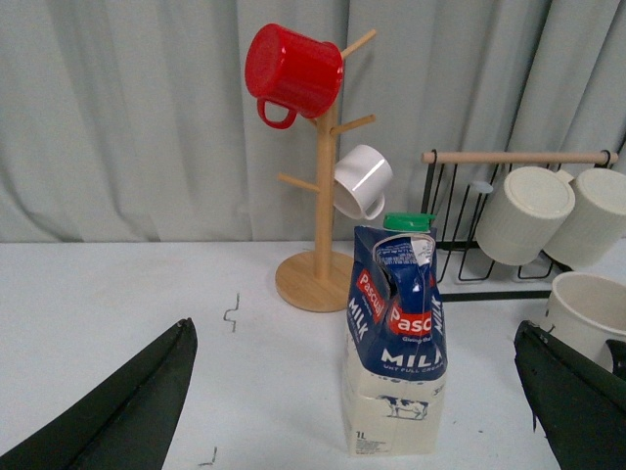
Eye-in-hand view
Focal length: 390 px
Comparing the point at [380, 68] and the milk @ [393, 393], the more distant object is the point at [380, 68].
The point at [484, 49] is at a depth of four hundred sixty-five millimetres.
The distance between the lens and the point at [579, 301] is four hundred twenty-one millimetres.
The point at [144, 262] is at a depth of five hundred sixty-six millimetres.
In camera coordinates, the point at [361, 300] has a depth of two hundred ninety-eight millimetres.
